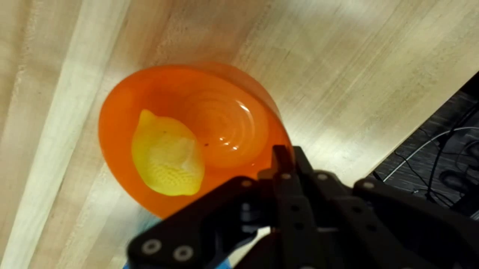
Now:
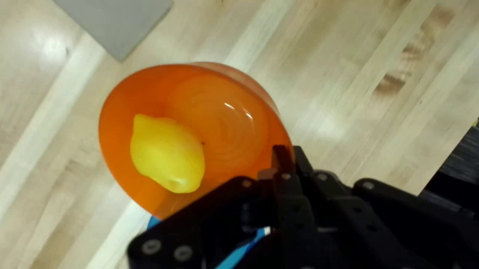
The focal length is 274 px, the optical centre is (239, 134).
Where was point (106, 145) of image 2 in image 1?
moved
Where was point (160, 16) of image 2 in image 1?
out of view
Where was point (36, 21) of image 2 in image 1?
out of view
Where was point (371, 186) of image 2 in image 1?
on the gripper
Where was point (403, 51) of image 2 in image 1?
out of view
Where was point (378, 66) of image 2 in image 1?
out of view
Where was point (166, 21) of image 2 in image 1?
out of view
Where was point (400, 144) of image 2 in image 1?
[413, 53]
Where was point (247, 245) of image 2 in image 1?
on the gripper
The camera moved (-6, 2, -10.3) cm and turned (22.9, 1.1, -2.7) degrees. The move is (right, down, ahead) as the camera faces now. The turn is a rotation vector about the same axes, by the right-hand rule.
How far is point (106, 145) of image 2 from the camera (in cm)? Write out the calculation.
Same point in image 1: it moved, so can't triangulate
Depth ≈ 18.5 cm
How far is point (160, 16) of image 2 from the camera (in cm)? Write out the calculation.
Same point in image 1: out of view, so can't triangulate
Depth ≈ 28.1 cm
